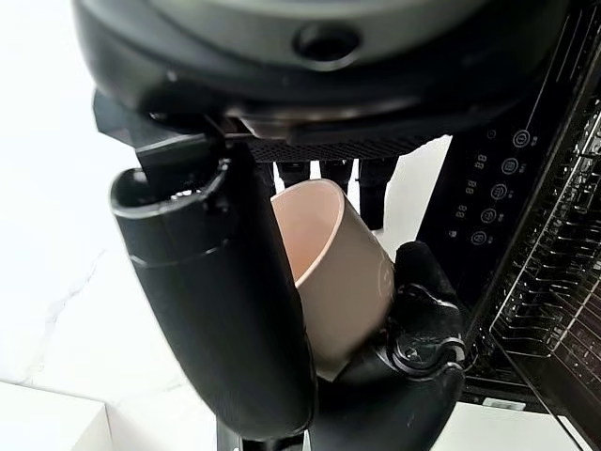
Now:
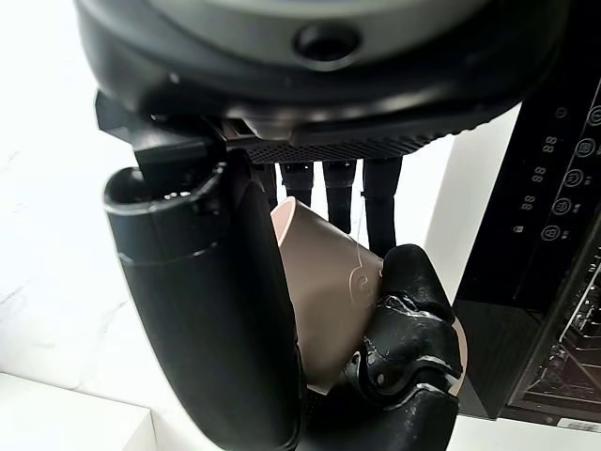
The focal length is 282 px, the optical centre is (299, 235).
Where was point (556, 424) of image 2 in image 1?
[481, 403]
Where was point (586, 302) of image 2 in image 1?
[512, 296]
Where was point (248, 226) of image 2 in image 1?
on the gripper
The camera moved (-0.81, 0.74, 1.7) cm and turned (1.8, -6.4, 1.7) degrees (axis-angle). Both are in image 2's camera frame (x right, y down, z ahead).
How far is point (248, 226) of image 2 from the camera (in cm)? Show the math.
Same point in image 1: it moves with the camera, so can't triangulate
Depth: about 6.1 cm
